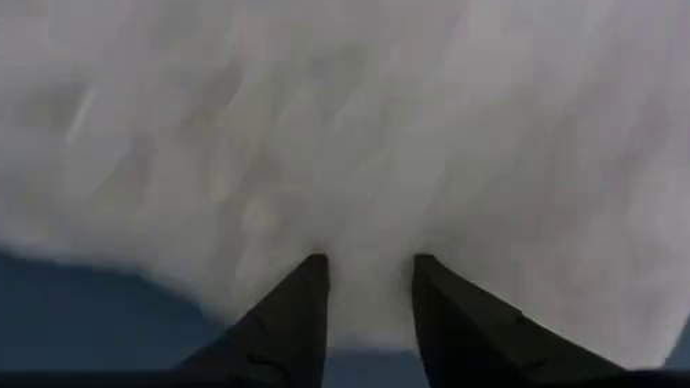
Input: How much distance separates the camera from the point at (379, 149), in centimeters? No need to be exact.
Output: The point at (379, 149) sits about 12 cm away.
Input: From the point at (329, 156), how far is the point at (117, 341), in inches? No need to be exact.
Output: My estimate is 3 in.
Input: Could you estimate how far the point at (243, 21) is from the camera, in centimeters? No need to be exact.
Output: It's 11 cm away.
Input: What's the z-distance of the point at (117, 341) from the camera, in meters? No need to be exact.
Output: 0.11 m, roughly.
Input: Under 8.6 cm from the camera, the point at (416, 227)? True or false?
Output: false
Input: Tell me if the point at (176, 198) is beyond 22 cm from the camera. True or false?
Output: false
